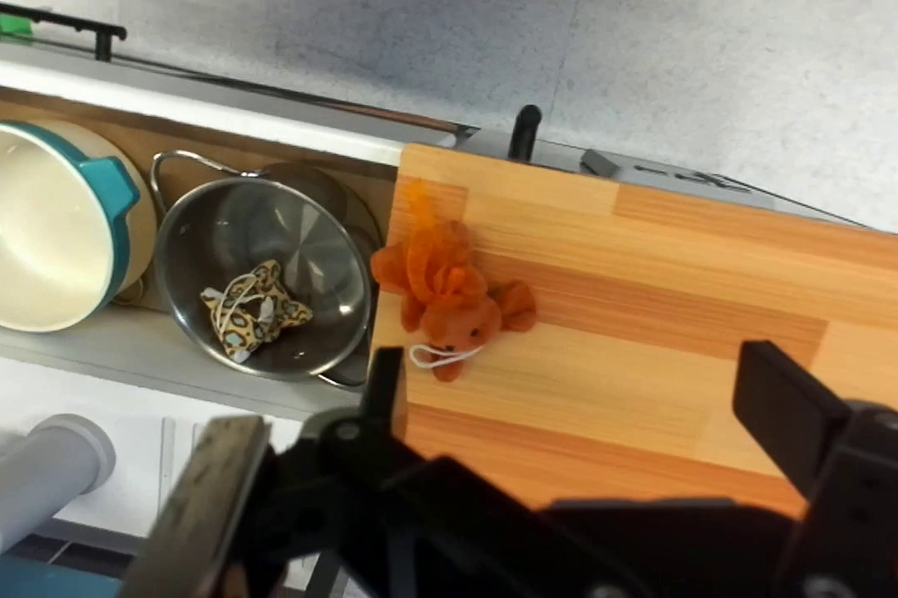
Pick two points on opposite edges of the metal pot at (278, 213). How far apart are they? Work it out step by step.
Physical span ~ 13.1 cm
Edges: (247, 372), (271, 165)
Apparent span = sqrt((271 - 247)**2 + (372 - 165)**2) = 208 px
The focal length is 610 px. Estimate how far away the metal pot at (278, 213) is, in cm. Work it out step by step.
Distance from the camera = focal length * physical span / apparent span = 610 * 13.1 / 208 = 38.4 cm
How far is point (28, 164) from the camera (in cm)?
40.4
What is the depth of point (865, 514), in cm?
8.7
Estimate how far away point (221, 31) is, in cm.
86.2
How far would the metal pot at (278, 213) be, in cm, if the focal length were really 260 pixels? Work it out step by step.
Distance from the camera = focal length * physical span / apparent span = 260 * 13.1 / 208 = 16.4 cm
